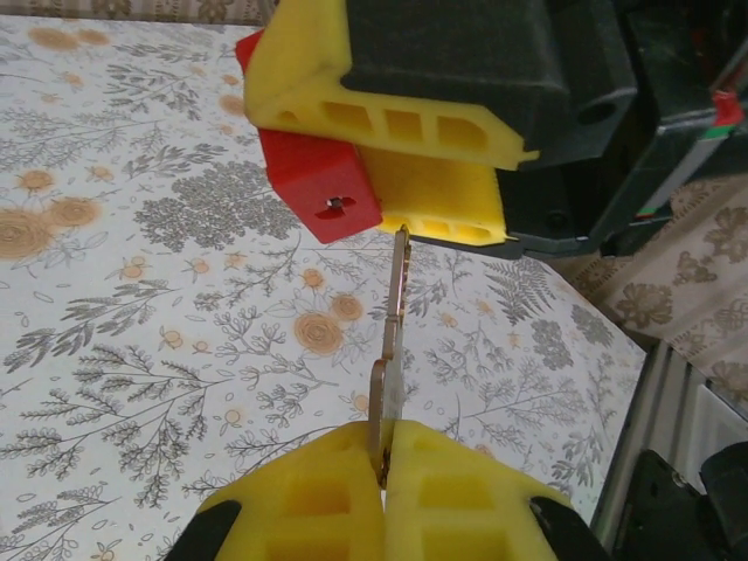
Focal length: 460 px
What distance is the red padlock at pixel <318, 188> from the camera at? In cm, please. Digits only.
10.7
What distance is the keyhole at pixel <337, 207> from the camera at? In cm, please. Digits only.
12.0
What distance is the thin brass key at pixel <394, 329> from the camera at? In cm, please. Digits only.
8.8
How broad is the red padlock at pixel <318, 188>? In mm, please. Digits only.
20
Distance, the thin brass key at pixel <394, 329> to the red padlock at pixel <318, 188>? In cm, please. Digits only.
4.0
